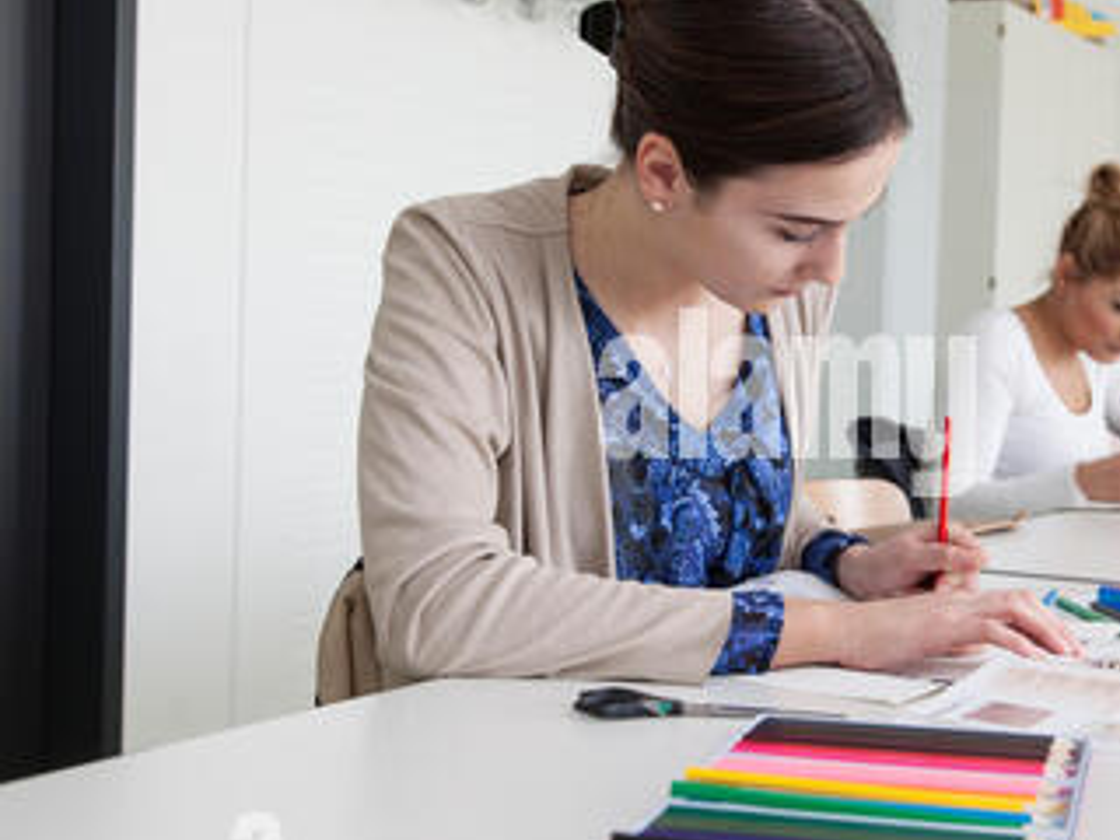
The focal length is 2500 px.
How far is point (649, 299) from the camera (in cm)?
185.7
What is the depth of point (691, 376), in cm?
191.5
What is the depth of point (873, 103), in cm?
170.2
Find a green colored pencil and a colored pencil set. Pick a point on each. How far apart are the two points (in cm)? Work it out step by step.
Green colored pencil: pixel (845, 806), depth: about 121.0 cm
Colored pencil set: pixel (869, 820), depth: about 119.4 cm
Difference in the image plane: about 1.2 cm
Depth difference = 121.0 - 119.4 = 1.6 cm
Distance = sqrt(difference in the image plane^2 + depth difference^2) = sqrt(1.2^2 + 1.6^2) = 2.0 cm
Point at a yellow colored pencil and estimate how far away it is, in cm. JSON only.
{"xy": [852, 789], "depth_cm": 123.9}
